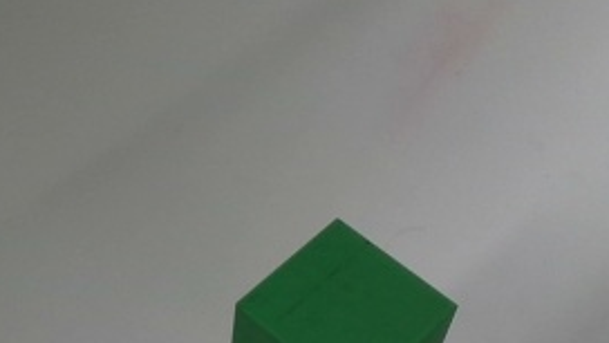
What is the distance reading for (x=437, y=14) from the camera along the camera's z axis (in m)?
0.511

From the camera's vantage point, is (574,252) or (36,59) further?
(36,59)

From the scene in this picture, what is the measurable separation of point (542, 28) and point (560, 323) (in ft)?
0.535

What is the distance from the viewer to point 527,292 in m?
0.417

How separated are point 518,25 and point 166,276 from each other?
0.217 metres

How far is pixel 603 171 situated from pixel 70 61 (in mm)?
248

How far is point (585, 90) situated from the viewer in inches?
19.15

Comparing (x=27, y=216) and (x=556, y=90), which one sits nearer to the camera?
(x=27, y=216)

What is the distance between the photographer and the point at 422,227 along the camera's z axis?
0.433 metres

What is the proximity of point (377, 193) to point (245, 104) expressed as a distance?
77 millimetres

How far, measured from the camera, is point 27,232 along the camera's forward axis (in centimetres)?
41.8

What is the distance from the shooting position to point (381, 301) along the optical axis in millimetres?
271

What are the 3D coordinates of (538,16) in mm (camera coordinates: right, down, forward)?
(111, -74, 514)

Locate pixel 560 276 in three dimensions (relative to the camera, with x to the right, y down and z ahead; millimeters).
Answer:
(103, 43, 423)

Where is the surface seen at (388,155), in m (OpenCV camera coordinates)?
(0.037, -0.007, 0.456)

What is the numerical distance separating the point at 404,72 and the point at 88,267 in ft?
0.580

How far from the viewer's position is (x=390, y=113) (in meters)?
0.471

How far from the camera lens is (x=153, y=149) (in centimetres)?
45.2

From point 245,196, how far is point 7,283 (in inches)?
4.23

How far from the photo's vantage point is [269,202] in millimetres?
437
